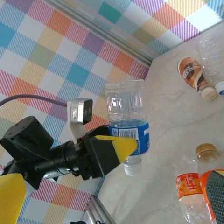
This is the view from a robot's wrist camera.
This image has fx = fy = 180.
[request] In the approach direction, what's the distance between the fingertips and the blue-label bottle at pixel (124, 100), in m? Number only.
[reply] 0.196
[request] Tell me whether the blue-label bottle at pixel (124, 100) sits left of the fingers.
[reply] no
